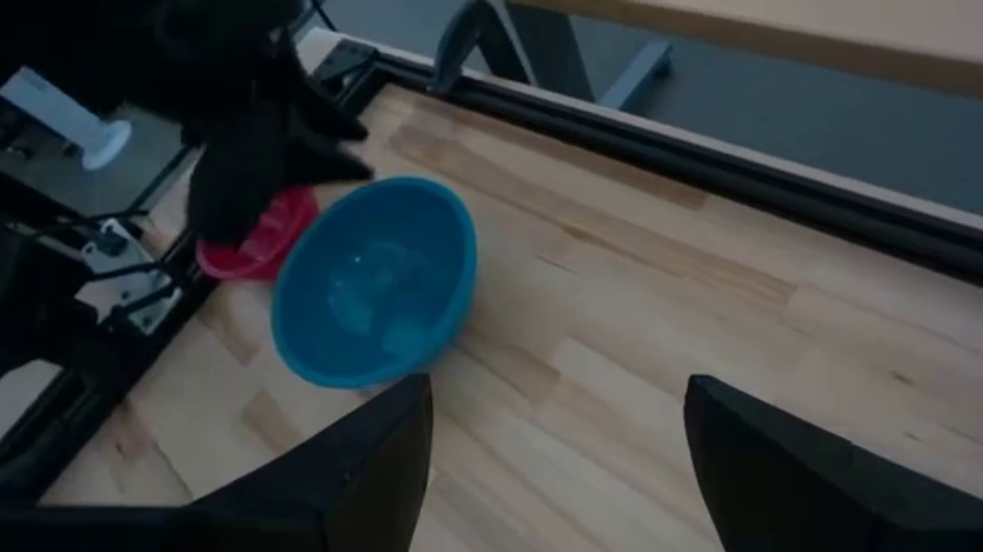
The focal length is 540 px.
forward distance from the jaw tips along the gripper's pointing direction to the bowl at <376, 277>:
278 mm
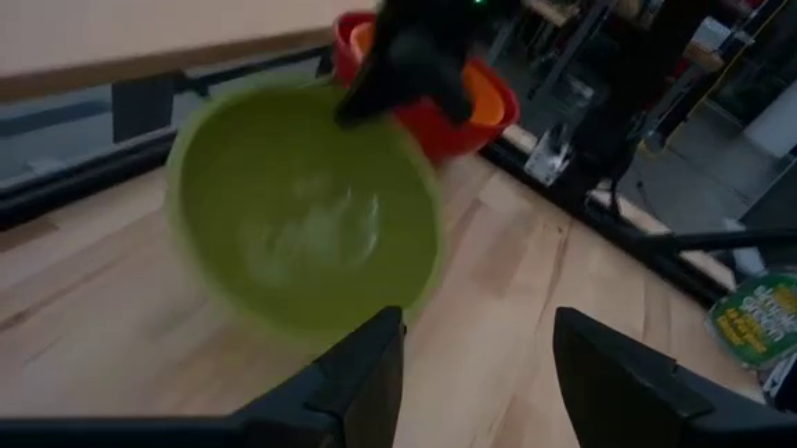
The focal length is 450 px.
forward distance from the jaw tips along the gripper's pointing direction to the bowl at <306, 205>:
223 mm
